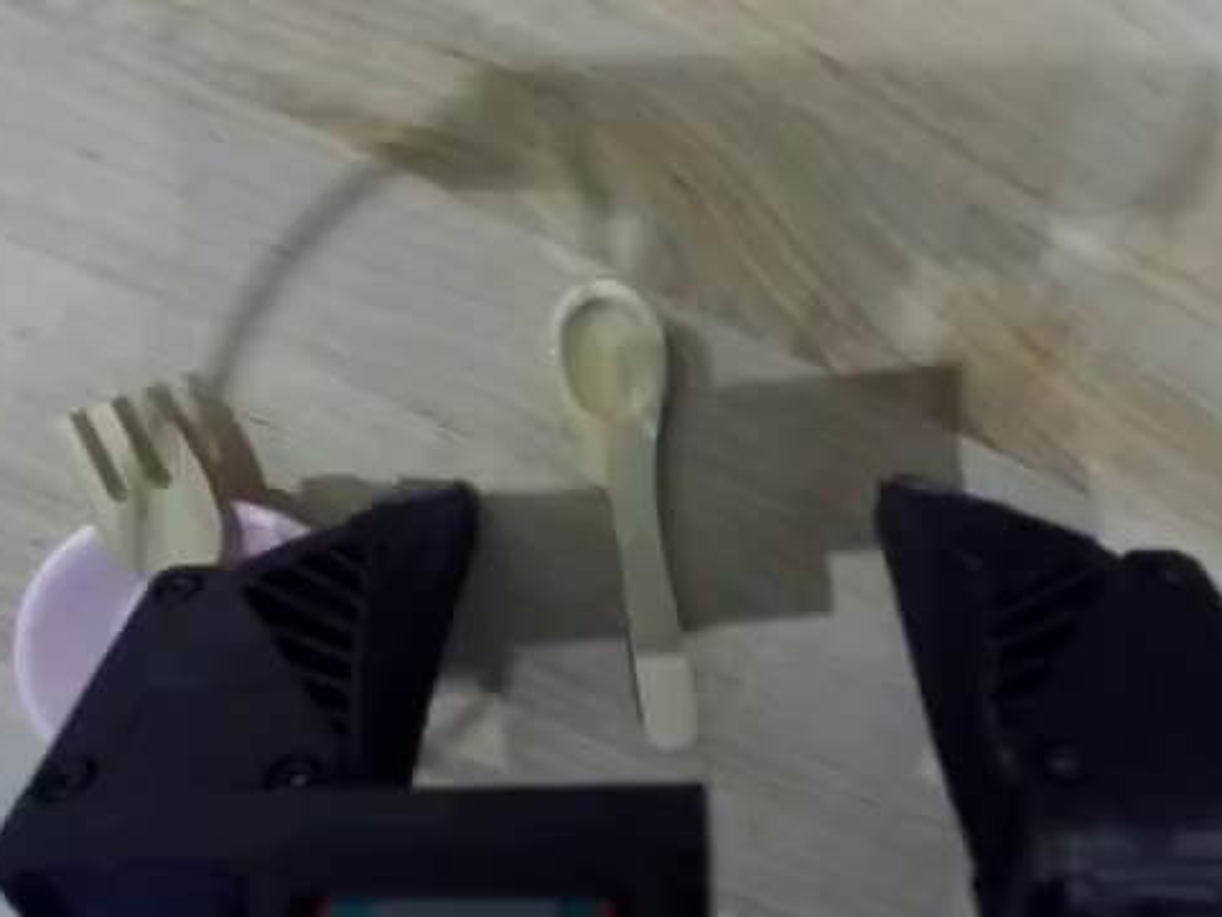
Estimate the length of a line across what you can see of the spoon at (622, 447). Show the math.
Actual span ≈ 11.0 cm
Endpoints: (602, 282), (660, 747)
Span in the image = sqrt((660 - 602)^2 + (747 - 282)^2) = 469 px
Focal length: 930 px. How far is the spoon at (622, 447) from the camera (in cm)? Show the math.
Distance = focal length * actual span / span in the image = 930 * 11.0 / 469 = 21.8 cm
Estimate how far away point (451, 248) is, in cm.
19.3
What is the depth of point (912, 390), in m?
0.21
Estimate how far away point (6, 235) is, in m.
0.18
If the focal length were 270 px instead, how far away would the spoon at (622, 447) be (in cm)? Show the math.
Distance = focal length * actual span / span in the image = 270 * 11.0 / 469 = 6.3 cm
